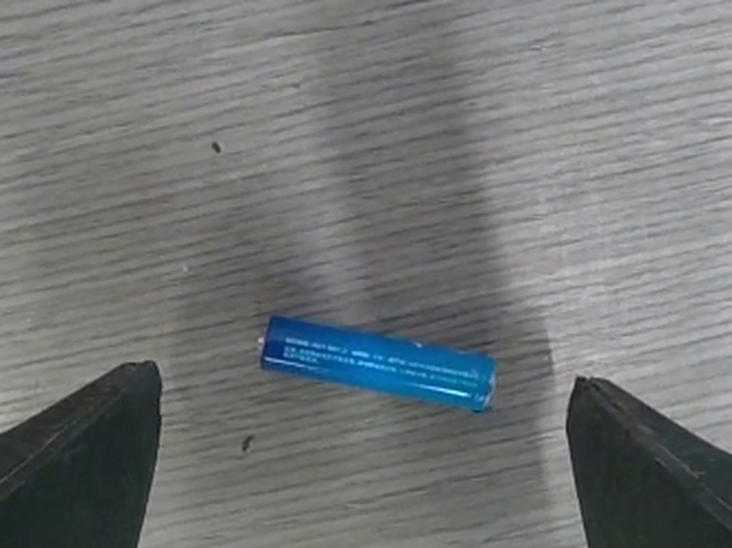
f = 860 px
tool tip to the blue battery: 0.7 centimeters.
